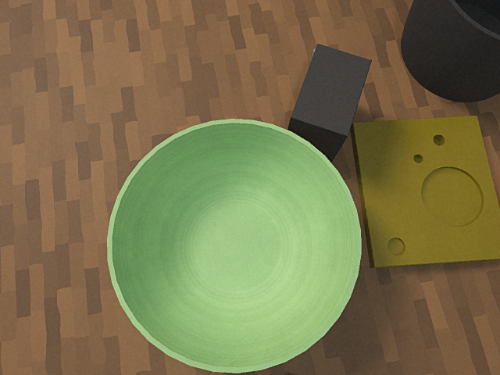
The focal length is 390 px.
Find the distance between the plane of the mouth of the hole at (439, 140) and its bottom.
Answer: 8 mm
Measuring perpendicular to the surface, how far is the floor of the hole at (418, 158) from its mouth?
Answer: 6 mm
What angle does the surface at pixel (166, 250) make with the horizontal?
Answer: 40 degrees
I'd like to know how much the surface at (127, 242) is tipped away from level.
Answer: 64 degrees
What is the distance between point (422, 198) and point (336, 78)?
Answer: 115 mm
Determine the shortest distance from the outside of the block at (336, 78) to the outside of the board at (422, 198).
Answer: 6 mm
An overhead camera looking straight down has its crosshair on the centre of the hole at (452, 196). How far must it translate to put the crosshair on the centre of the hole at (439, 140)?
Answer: 46 mm
